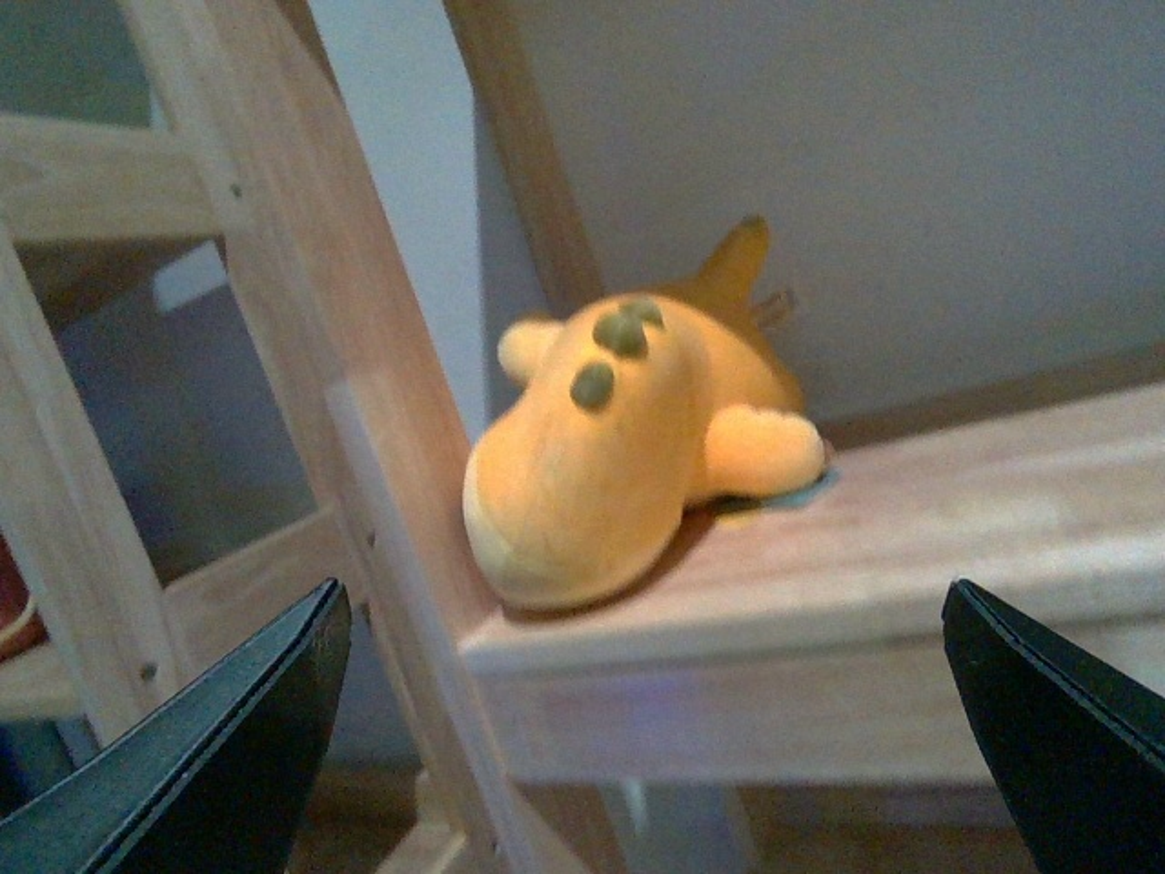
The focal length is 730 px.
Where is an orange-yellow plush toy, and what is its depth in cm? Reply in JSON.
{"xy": [619, 447], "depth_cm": 29.4}
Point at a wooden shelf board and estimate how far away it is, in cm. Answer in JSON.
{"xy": [983, 528], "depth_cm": 27.4}
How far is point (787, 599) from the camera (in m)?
0.271
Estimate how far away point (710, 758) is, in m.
0.301
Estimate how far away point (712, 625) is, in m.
0.278
